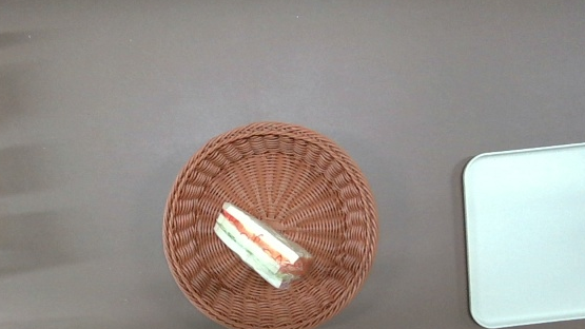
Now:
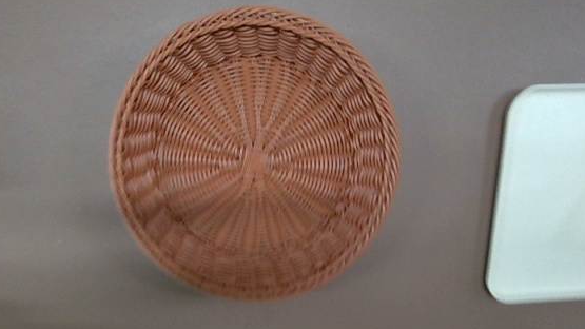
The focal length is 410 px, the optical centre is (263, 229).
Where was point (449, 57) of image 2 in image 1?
[410, 139]
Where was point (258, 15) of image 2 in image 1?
[263, 127]
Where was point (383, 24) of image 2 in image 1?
[356, 121]
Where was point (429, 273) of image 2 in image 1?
[420, 307]
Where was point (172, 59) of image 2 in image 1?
[205, 162]
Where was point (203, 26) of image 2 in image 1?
[226, 138]
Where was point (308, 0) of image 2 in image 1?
[299, 110]
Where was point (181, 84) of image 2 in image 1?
[212, 177]
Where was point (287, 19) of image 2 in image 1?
[283, 128]
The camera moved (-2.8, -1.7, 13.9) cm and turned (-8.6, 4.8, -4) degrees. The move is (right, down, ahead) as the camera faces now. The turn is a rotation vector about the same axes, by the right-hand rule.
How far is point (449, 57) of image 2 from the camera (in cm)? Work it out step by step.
In image 1: (410, 139)
Lens distortion: small
With the camera's turn undone = (410, 139) rotated by (8.6, -4.8, 4) degrees = (386, 85)
Shift in x = 386 - 449 = -63 px
Pixels from centre = 386 - 263 = 123 px
Depth = (focal length · move right - pixels from centre · move ahead) / shift = (410 · (-2.8) - 123 · 13.9) / (-63) = (-1148 - 1709.7) / (-63) = -2857.7 / (-63) = 45.4 cm
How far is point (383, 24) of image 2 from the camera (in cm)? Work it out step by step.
In image 1: (356, 121)
Lens distortion: small
With the camera's turn undone = (356, 121) rotated by (8.6, -4.8, 4) degrees = (334, 60)
Shift in x = 334 - 383 = -49 px
Pixels from centre = 334 - 263 = 71 px
Depth = (focal length · move right - pixels from centre · move ahead) / shift = (410 · (-2.8) - 71 · 13.9) / (-49) = (-1148 - 986.9) / (-49) = -2134.9 / (-49) = 43.6 cm
